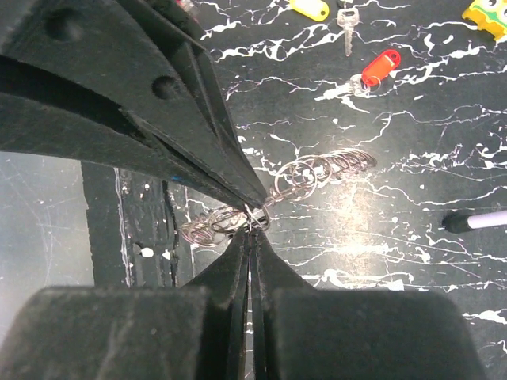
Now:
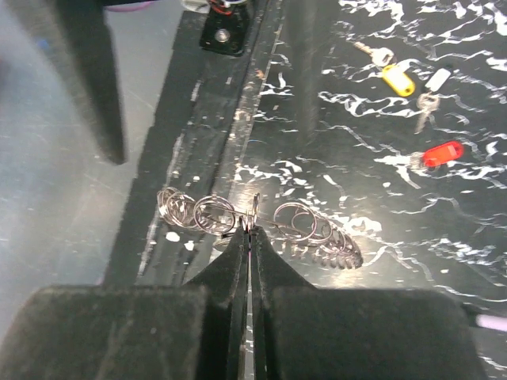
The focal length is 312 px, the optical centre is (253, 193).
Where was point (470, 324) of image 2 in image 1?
[462, 231]
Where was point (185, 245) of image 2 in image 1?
[163, 255]
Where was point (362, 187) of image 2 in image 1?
[312, 132]
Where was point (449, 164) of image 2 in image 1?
[392, 75]
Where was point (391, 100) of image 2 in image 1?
[310, 29]
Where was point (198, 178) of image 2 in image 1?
[148, 186]
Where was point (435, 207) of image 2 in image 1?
[391, 126]
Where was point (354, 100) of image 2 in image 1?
[272, 44]
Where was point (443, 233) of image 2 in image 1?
[408, 149]
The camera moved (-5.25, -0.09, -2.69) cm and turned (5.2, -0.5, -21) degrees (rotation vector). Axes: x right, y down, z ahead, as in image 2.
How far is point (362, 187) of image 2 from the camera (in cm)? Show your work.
Match in image 1: (312, 132)
Lens distortion: small
Corrected for the turn = (312, 132) rotated by (-5.2, 0.5, 21) degrees = (327, 186)
Disparity in x = 327 - 362 = -35 px
Pixels from centre = 327 - 253 = 74 px
Depth = (focal length × move right - pixels from centre × move ahead) / disparity = (312 × (-5.25) - 74 × (-2.69)) / (-35) = (-1638 - (-199.06)) / (-35) = -1438.94 / (-35) = 41.1 cm
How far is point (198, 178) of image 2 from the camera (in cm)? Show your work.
Match in image 1: (148, 186)
Lens distortion: small
Corrected for the turn = (148, 186) rotated by (-5.2, 0.5, 21) degrees = (156, 177)
Disparity in x = 156 - 198 = -42 px
Pixels from centre = 156 - 253 = -97 px
Depth = (focal length × move right - pixels from centre × move ahead) / disparity = (312 × (-5.25) - (-97) × (-2.69)) / (-42) = (-1638 - 260.93) / (-42) = -1898.93 / (-42) = 45.2 cm
